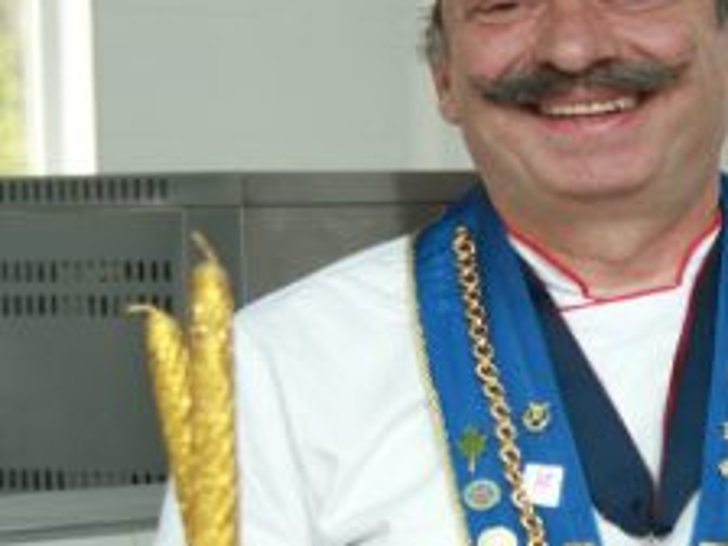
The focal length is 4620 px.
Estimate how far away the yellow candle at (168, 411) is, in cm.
164.5
